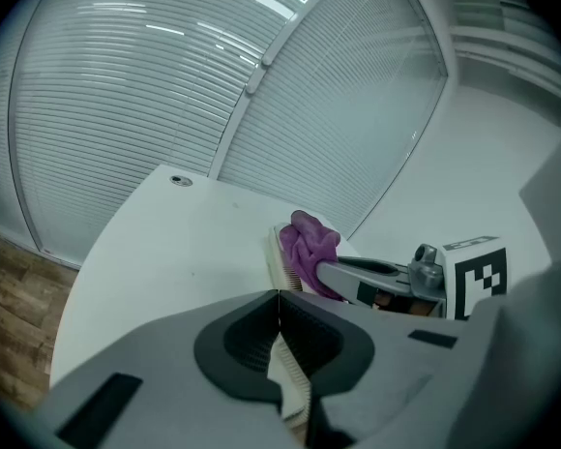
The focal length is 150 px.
[request] Is the point at column 362, row 150 or is the point at column 244, row 181 the farther one from the camera?
[reply] point at column 362, row 150
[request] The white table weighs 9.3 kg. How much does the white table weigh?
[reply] 9.3 kg
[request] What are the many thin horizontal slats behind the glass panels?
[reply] Window blinds
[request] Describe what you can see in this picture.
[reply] A white table stands on a wood-look floor beside glass panels with closed horizontal blinds. A gripper with dark fingers is in the foreground, and on the right another gripper with a black and white marker on it is at a crumpled purple item. Something pale and ridged lies beneath the purple item.
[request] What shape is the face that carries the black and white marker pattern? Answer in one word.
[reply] Square
